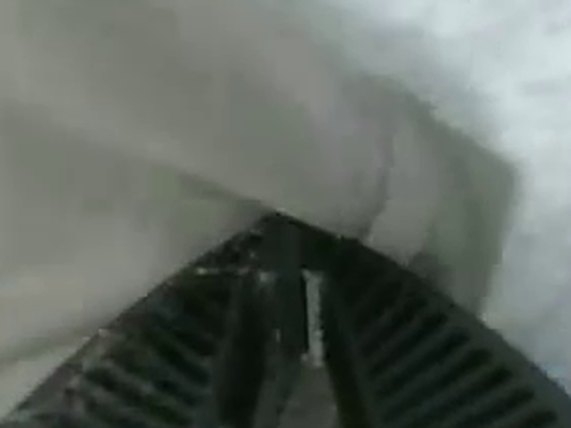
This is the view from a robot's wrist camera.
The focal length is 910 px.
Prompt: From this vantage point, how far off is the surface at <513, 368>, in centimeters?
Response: around 10.1 cm

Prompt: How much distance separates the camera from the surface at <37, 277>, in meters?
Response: around 0.121 m

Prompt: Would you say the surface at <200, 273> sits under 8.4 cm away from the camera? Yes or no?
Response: no

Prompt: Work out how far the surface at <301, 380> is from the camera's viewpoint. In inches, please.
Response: around 5.0 in

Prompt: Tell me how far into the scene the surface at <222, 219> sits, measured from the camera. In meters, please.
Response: around 0.121 m

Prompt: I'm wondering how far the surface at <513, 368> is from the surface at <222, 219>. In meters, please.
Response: around 0.042 m

